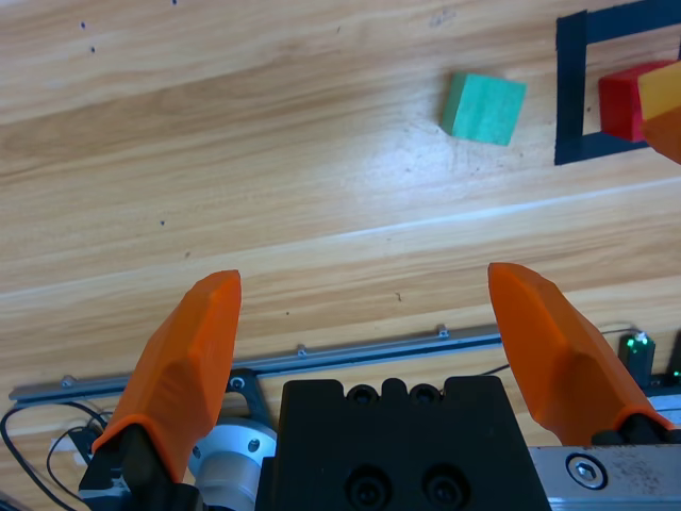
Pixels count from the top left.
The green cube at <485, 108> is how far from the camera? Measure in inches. 10.7 inches
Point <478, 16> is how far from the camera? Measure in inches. 11.2 inches
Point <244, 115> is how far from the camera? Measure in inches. 12.5 inches
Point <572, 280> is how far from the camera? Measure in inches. 14.5 inches
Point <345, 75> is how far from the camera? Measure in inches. 12.0 inches
